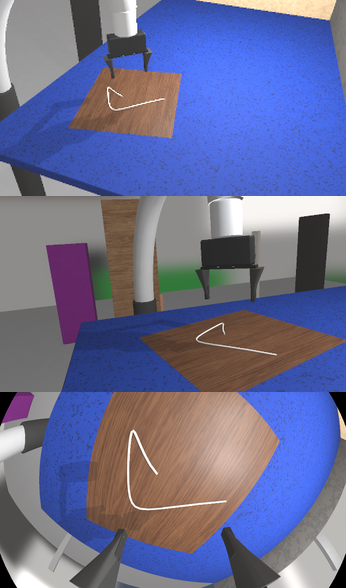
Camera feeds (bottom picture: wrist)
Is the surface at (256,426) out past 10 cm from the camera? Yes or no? Yes
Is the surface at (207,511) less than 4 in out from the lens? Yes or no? No
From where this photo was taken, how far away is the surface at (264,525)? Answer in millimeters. About 274 mm.
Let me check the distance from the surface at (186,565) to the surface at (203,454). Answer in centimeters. Approximately 36.9 cm.
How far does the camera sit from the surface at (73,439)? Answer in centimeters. It's roughly 13.5 cm from the lens.
